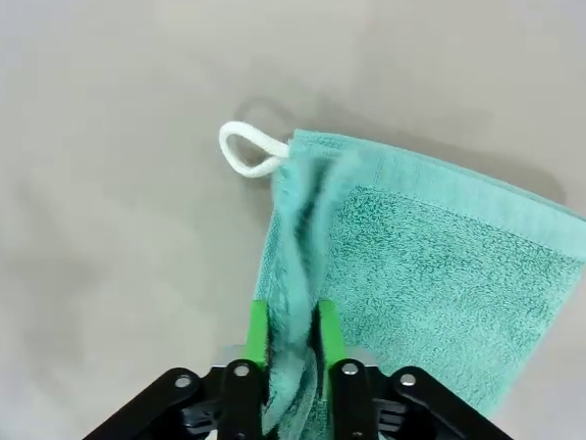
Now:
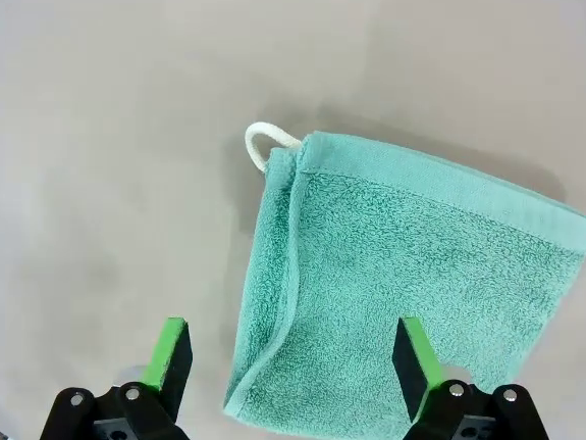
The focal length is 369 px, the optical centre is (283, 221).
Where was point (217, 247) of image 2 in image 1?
[198, 253]
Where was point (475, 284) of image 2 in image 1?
[470, 292]
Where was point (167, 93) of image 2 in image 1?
[143, 90]
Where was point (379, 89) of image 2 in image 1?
[370, 84]
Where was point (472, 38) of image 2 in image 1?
[470, 30]
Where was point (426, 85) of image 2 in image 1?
[420, 80]
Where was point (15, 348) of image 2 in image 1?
out of view
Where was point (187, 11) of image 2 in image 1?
[163, 3]
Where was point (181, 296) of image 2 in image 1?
[163, 304]
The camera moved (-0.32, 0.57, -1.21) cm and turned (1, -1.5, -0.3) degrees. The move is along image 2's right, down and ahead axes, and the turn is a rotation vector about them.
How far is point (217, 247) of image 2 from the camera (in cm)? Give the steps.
Match in image 1: (198, 253)
Lens distortion: small
Corrected for the turn = (198, 253) rotated by (-1, 1.5, 0.3) degrees = (208, 259)
Disparity in y = 259 - 247 = 12 px
Pixels from centre = 259 - 221 = 38 px
Depth = (focal length · move down - pixels from centre · move ahead) / disparity = (369 · 0.57 - 38 · (-1.21)) / 12 = (210.33 - (-45.98)) / 12 = 256.31 / 12 = 21.4 cm
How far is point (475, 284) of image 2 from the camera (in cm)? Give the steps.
Match in image 1: (470, 292)
Lens distortion: too large to triangulate
Estimated depth ≈ 17.5 cm
